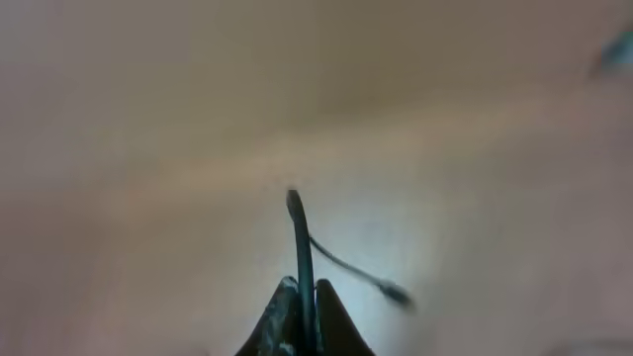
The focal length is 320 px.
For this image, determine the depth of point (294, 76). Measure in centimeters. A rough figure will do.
around 40 centimetres

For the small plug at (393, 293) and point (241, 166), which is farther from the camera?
point (241, 166)

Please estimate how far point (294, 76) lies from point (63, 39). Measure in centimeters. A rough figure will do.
around 24 centimetres

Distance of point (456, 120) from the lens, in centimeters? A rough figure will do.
around 45 centimetres

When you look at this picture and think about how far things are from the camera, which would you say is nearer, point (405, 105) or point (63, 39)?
point (63, 39)

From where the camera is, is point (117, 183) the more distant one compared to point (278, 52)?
yes

